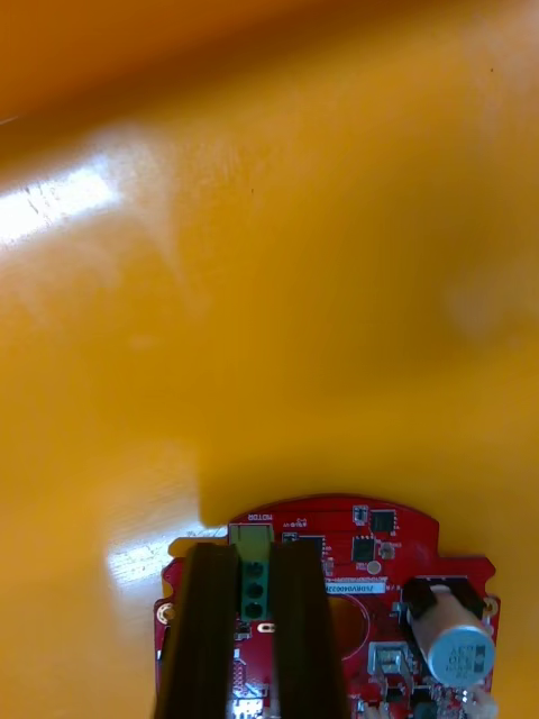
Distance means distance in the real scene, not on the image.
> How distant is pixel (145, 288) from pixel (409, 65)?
Around 6.8 centimetres
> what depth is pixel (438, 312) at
Around 9.9 centimetres
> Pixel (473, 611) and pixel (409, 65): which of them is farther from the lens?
Pixel (473, 611)
